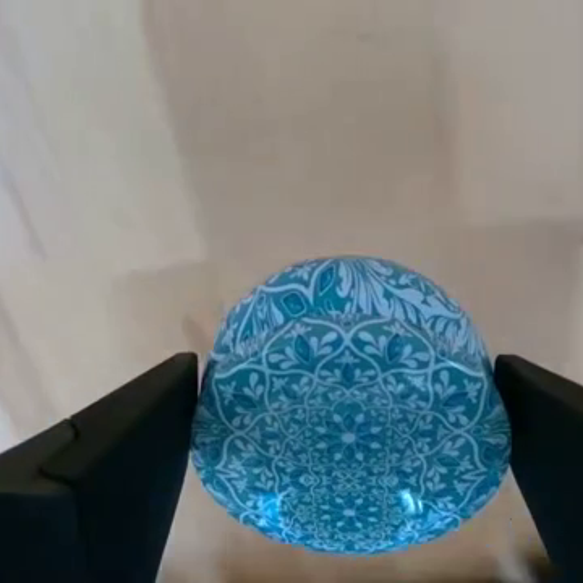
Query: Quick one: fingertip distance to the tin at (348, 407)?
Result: 1.7cm
